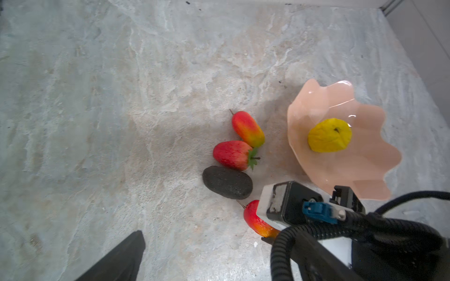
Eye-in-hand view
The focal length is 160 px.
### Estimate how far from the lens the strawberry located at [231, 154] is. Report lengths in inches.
11.7 in

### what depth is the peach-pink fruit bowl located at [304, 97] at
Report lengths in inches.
14.2 in

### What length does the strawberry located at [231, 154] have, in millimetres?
85 mm

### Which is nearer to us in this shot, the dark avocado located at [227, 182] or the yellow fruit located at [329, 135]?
the dark avocado

